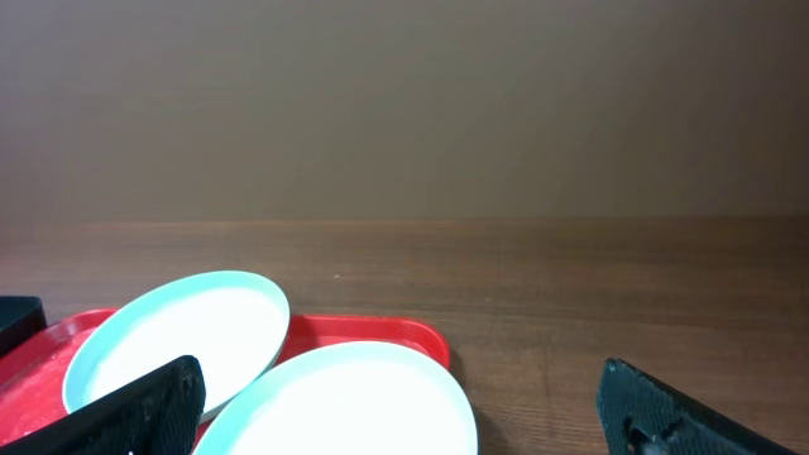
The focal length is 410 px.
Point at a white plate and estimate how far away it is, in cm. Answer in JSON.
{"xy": [360, 398], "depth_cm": 30.8}
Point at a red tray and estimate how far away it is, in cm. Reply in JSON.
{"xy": [34, 364], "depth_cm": 38.2}
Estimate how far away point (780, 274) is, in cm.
43.4
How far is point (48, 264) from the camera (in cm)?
58.0
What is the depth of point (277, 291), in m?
0.400
